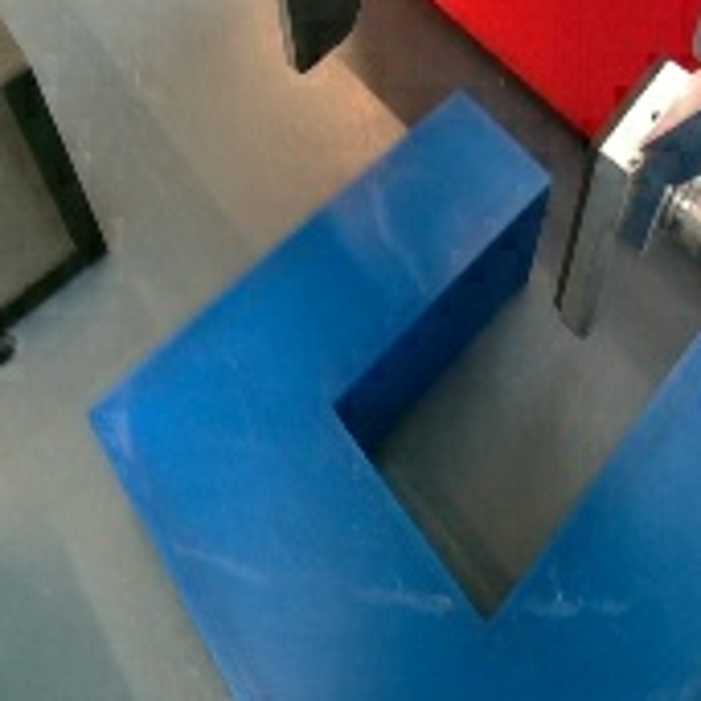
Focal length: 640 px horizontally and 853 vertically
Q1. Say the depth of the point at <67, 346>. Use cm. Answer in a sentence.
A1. The depth at the point at <67, 346> is 16.5 cm.

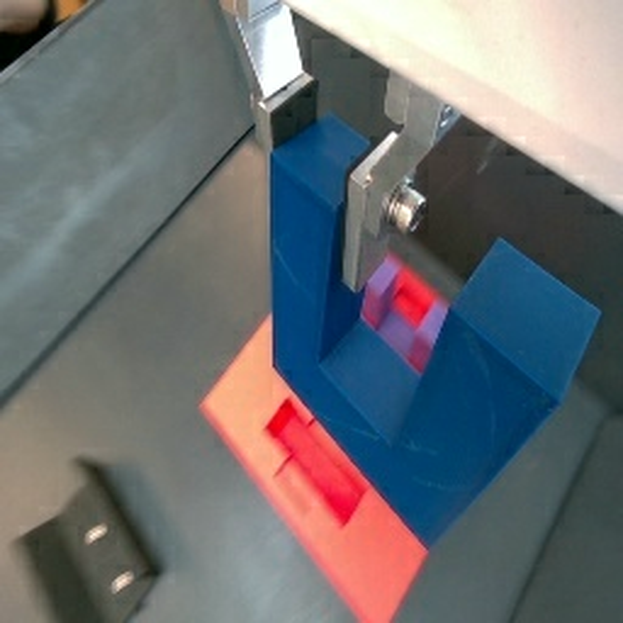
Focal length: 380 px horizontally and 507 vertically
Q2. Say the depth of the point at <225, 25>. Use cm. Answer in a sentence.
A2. The depth at the point at <225, 25> is 55.4 cm.

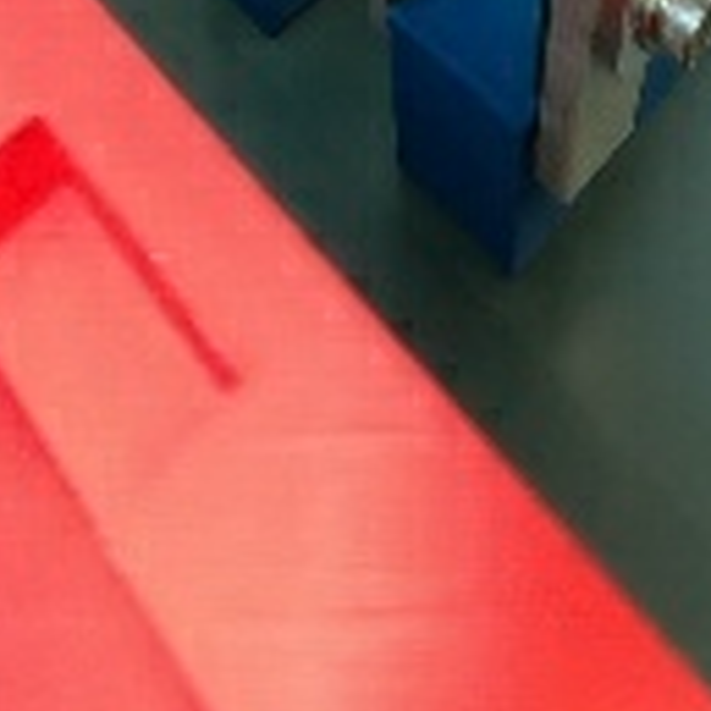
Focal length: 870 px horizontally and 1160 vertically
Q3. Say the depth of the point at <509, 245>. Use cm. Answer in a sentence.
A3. The depth at the point at <509, 245> is 15.0 cm.

